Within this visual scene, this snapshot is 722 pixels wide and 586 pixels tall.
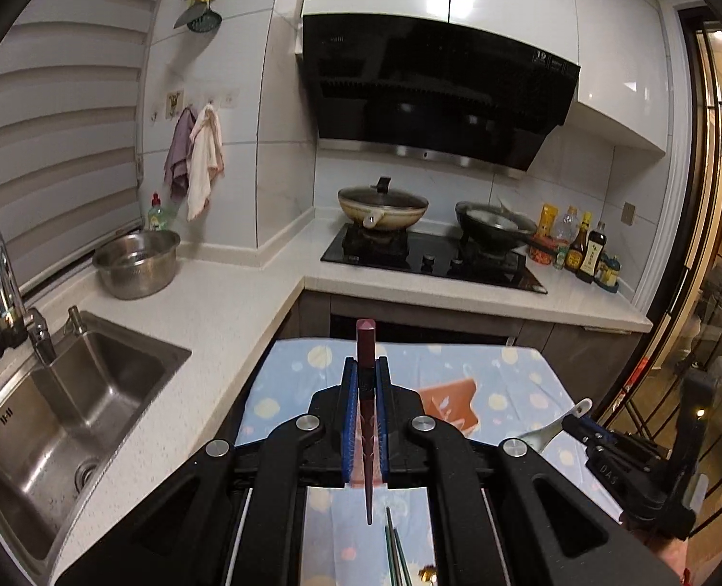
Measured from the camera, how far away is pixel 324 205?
1306 millimetres

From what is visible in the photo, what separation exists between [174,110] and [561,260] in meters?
1.551

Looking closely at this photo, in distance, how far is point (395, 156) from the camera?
1160 mm

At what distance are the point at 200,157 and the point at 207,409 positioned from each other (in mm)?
619

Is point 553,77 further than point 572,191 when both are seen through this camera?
No

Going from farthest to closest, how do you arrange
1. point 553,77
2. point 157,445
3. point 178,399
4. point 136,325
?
point 553,77 > point 136,325 > point 178,399 > point 157,445

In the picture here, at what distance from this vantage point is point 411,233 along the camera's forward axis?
3.999ft

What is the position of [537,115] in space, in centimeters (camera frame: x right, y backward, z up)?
(59.3, -72.9, 59.7)

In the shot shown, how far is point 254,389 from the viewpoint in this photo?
0.508 meters

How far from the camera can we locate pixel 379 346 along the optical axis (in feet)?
2.039

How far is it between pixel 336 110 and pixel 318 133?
0.687 feet

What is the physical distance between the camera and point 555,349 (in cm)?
83.5

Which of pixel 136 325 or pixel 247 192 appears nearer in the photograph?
pixel 136 325

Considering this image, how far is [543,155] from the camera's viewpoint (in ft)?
3.420

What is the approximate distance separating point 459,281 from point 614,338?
67.7 cm

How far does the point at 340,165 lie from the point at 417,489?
121.3 centimetres

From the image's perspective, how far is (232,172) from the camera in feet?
2.291

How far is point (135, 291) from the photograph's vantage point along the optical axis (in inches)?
23.37

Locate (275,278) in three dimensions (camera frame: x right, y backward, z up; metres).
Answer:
(-0.229, -0.769, 0.038)

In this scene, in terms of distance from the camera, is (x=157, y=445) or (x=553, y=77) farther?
(x=553, y=77)

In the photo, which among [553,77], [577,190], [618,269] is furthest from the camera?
[577,190]

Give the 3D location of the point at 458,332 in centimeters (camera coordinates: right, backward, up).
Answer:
(29.0, -84.6, -11.8)

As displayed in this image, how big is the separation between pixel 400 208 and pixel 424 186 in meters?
0.384
